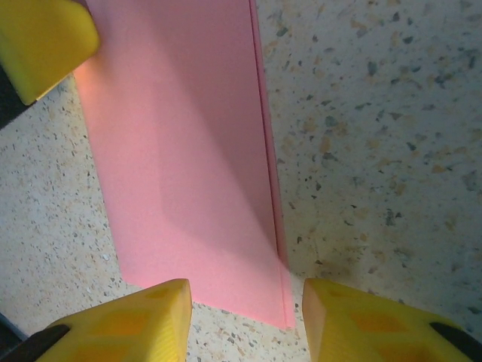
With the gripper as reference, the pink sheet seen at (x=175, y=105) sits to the left.
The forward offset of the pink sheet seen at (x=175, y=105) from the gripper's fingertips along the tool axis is 4 centimetres.
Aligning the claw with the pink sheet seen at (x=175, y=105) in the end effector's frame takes 3 centimetres to the left and 5 centimetres up.
